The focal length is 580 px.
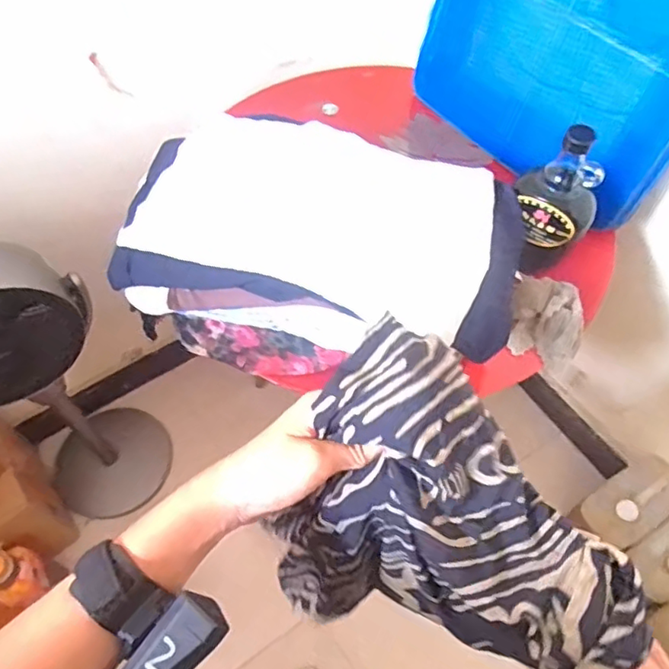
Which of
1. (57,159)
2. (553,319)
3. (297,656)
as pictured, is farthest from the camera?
(297,656)

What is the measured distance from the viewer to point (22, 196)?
1112mm

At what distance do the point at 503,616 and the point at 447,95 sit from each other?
0.947 meters

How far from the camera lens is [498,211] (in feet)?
2.643

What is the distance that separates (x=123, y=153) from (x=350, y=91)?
0.471 metres

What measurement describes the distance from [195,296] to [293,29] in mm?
636

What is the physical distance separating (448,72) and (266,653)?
1.252 metres

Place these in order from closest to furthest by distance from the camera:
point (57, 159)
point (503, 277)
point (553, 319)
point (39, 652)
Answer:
point (39, 652)
point (503, 277)
point (553, 319)
point (57, 159)

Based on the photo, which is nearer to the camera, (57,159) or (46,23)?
(46,23)

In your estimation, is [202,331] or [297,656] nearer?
[202,331]

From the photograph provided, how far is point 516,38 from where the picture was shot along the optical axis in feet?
3.158

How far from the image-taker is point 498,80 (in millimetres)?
1007

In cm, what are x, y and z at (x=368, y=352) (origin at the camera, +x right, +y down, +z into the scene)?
(2.2, 1.2, 37.7)

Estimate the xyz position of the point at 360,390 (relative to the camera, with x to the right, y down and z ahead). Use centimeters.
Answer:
(1.6, 3.5, 36.1)

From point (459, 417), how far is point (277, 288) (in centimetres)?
40.7

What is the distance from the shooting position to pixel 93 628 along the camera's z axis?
346 millimetres

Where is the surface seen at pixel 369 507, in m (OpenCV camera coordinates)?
(0.023, 0.114, 0.384)

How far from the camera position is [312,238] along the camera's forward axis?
2.709 feet

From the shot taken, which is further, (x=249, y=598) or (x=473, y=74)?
(x=249, y=598)

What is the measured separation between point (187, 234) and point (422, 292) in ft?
1.087

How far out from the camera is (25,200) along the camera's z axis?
44.09 inches

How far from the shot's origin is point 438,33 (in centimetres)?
102.6

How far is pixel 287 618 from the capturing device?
4.322ft
